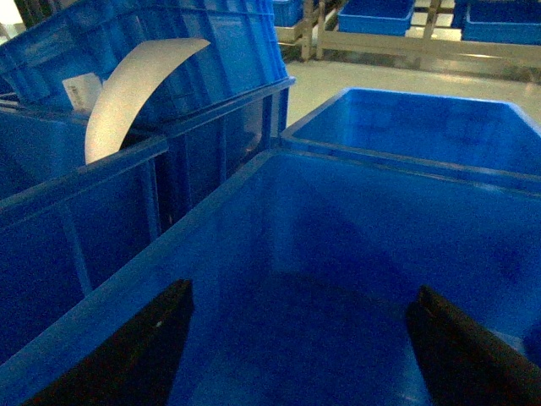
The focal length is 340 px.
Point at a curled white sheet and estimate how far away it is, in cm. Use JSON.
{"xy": [126, 94], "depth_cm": 34.9}
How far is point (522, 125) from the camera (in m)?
0.521
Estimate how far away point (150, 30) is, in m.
0.407
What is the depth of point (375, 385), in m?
0.306
